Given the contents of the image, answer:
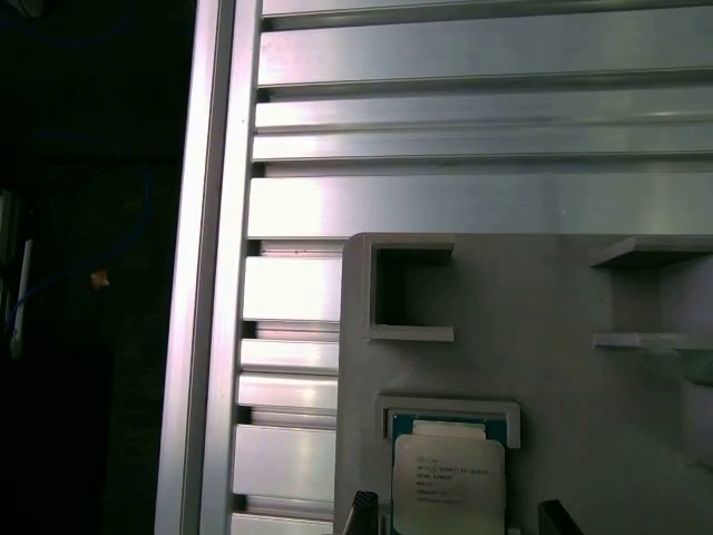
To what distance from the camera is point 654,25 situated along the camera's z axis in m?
0.202

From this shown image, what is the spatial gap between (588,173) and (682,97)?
0.178ft

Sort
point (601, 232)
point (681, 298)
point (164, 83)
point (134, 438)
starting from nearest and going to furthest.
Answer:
point (681, 298), point (601, 232), point (134, 438), point (164, 83)

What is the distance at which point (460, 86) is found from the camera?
0.211m

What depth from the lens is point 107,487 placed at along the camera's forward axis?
3.355 ft

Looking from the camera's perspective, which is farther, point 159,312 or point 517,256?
point 159,312

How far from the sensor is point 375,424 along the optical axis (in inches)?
7.22

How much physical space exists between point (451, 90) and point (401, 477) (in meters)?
0.176

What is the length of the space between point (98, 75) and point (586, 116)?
131.2 centimetres

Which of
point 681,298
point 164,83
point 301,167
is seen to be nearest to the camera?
point 681,298

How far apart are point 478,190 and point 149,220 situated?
3.462 ft

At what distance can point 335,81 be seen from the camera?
0.712 feet

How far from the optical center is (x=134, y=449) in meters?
1.032

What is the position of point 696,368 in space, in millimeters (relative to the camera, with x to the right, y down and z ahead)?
(140, 39, 180)

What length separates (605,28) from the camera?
20.4cm

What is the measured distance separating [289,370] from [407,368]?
5.5 centimetres

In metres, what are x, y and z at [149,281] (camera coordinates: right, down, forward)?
(-0.508, 0.020, 1.069)

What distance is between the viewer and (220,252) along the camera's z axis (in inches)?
8.38

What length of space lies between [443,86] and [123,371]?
3.562 ft

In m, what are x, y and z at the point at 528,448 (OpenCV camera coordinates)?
(0.072, 0.074, 0.184)

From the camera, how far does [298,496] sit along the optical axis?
199 millimetres

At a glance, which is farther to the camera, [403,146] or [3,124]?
[3,124]

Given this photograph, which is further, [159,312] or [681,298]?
[159,312]
